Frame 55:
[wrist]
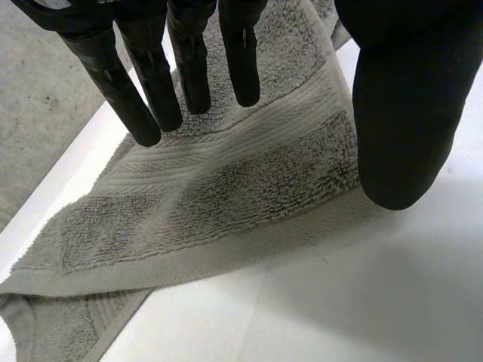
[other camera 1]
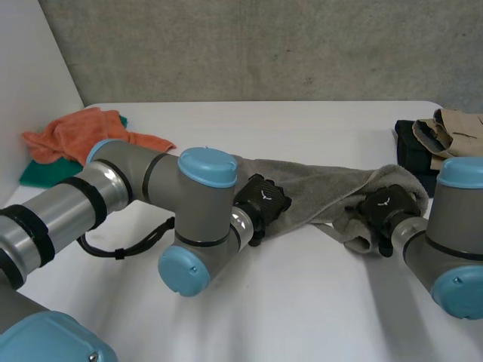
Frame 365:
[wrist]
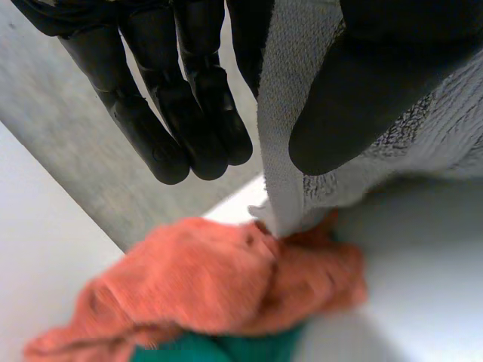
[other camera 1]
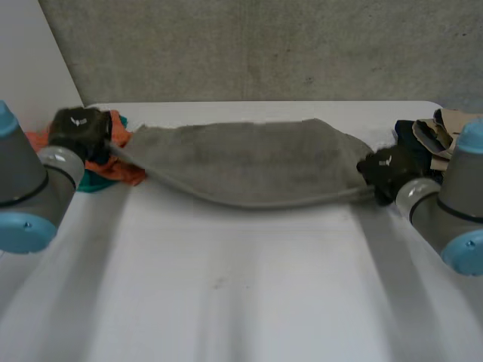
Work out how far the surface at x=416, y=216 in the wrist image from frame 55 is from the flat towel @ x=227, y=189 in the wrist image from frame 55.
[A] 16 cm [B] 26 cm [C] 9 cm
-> C
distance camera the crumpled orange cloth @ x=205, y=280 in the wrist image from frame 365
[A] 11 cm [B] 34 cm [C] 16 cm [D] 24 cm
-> D
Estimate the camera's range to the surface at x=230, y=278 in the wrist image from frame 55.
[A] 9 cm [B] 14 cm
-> B
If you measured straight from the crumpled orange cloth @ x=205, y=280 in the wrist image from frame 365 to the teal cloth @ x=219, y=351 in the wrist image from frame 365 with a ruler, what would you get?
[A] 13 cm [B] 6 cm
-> B
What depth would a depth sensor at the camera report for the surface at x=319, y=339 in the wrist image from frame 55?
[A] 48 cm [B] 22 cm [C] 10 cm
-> C
